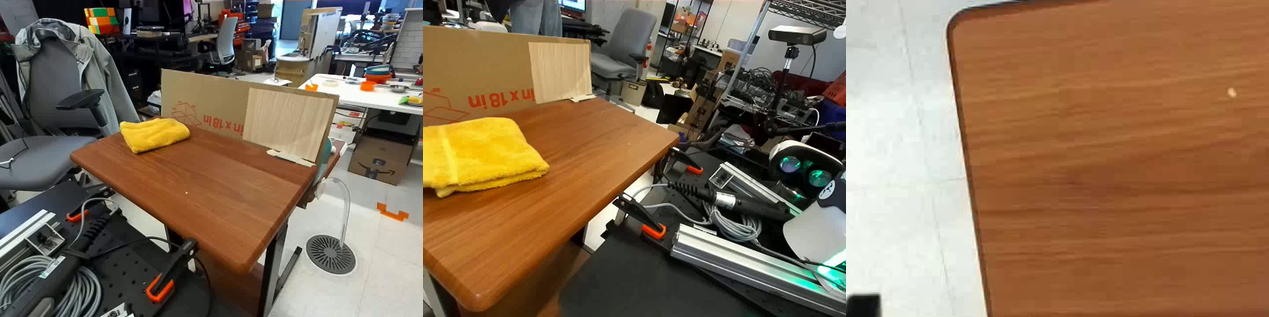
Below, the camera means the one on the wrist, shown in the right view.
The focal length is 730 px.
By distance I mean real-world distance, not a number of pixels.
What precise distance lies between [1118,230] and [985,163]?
0.379ft

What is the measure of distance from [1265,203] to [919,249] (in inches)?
39.23

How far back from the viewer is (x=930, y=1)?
4.255 ft

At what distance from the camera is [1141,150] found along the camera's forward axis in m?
0.55

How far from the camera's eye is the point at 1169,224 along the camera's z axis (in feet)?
1.85

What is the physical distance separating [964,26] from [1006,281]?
0.673 feet

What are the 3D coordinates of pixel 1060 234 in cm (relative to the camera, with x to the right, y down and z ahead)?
(0.2, 6.0, 57.5)

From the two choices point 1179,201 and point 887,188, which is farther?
point 887,188

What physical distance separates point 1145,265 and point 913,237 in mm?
934

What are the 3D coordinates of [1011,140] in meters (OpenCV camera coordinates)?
(-0.036, -0.014, 0.560)

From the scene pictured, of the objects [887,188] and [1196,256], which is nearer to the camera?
[1196,256]

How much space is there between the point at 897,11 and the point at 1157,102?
0.88 metres

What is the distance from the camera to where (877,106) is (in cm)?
136.4

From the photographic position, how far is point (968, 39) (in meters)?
0.54

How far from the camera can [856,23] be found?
1.32 metres

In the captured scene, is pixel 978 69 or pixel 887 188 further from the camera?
pixel 887 188

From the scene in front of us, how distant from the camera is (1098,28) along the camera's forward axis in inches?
20.96

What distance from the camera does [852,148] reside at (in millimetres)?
1394

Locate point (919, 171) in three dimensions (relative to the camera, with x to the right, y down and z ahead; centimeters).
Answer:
(-26.7, 2.3, 139.2)

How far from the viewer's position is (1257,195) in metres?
0.55

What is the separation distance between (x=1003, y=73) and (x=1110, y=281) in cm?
18.4
